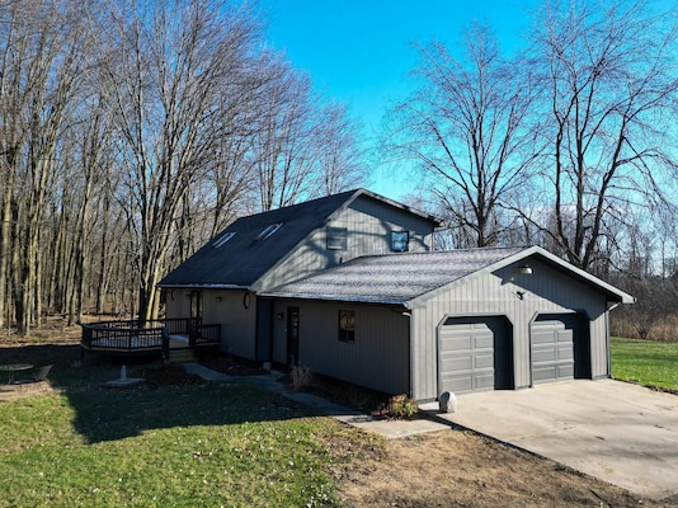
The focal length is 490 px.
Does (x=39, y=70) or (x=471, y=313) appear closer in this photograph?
(x=471, y=313)

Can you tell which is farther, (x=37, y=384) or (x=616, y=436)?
(x=37, y=384)

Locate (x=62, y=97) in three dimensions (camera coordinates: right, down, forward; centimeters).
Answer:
(-1231, -702, 2244)

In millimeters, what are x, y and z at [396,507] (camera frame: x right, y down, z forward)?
(678, 2942, 5767)

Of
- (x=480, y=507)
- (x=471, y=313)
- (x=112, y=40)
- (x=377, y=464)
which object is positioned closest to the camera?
(x=480, y=507)

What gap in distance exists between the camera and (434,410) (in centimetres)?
995

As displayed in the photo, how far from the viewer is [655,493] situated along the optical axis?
6.04 metres

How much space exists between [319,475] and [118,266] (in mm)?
39023

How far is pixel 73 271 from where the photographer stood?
1176 inches

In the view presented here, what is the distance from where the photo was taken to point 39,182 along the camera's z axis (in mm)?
23727

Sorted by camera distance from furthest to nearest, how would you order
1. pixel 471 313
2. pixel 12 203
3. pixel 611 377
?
pixel 12 203
pixel 611 377
pixel 471 313

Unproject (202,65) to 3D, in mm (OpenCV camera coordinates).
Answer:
(-5772, -8012, 20988)

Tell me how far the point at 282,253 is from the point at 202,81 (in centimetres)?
968

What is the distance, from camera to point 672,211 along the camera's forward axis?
1634 cm

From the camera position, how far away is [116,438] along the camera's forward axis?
27.8 feet

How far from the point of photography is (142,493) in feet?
20.1

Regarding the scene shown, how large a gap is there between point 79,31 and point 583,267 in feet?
73.9

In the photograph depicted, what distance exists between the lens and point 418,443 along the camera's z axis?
8107 mm

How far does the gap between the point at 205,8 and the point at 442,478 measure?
20.2 m

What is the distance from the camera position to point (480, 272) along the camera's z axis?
11124mm

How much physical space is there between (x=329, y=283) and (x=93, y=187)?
829 inches

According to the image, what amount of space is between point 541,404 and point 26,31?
2015cm

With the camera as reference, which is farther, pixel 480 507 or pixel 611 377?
pixel 611 377
